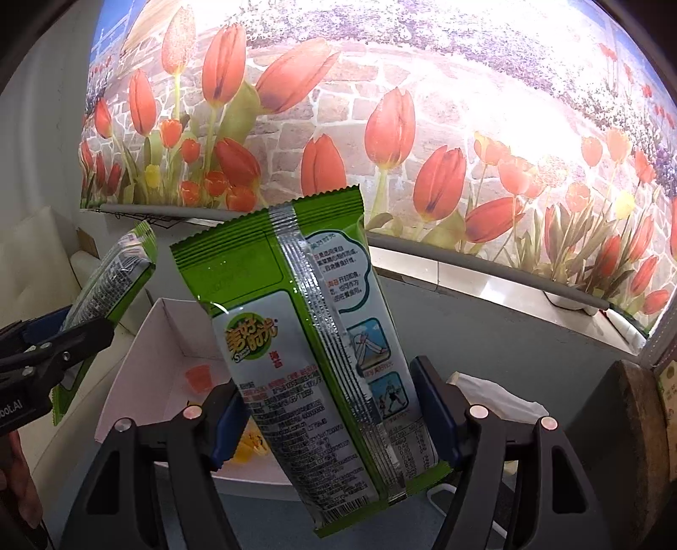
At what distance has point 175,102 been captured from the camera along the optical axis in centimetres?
26.8

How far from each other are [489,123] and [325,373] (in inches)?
12.02

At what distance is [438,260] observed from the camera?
0.33 m

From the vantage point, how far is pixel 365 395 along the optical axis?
0.09 meters

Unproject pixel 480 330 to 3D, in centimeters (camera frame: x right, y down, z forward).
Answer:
(23.4, 6.1, 36.5)

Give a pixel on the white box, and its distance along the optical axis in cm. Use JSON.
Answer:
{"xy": [144, 351], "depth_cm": 24.4}

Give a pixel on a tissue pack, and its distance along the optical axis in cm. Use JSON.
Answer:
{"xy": [495, 393], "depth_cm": 20.2}

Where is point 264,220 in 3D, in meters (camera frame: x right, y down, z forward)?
(-0.024, -0.025, 0.086)

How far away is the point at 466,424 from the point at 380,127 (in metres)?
0.29

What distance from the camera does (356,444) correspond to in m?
0.08

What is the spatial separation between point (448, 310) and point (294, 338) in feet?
1.11

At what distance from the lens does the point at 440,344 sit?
403mm

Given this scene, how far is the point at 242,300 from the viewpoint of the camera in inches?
3.24

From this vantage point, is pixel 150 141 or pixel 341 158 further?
pixel 150 141

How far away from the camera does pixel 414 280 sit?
36.6cm

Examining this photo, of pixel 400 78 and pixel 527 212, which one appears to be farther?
pixel 527 212

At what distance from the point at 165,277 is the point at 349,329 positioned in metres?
0.67

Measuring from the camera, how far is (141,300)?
0.64 meters

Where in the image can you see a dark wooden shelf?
[626, 422]

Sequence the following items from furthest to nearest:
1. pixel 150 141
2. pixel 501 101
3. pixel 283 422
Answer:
pixel 150 141
pixel 501 101
pixel 283 422
